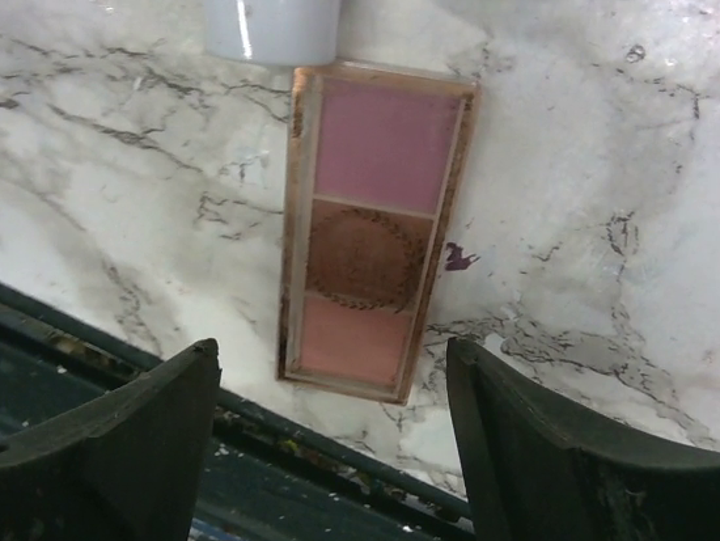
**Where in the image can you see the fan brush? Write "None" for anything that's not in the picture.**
None

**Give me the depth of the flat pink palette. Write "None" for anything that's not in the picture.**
14.7 centimeters

